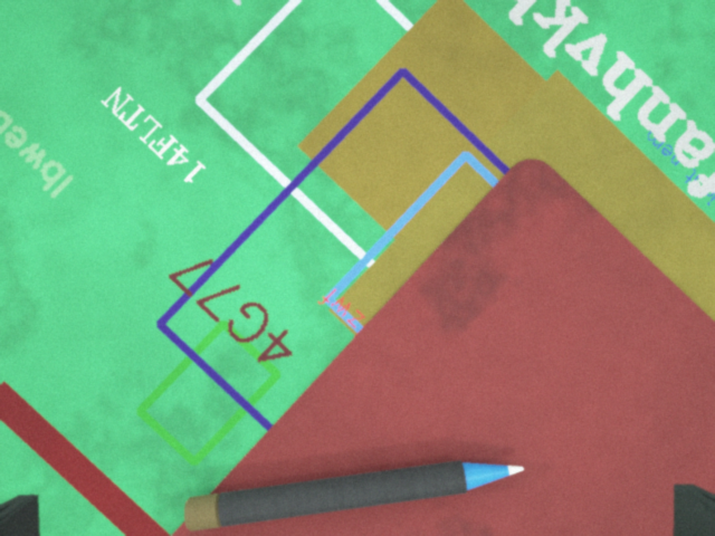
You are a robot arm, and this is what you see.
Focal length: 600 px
Query: Checking: how far is the pen seen at (339, 494) from my camera right now?
Result: 7.6 in
Query: Estimate depth: the surface at (415, 204).
Result: 8.1 in
Query: Depth estimate for the surface at (453, 243), please.
Result: 8.1 in
Query: How far is the pen seen at (339, 494) from the surface at (188, 108)?
Result: 5.4 in
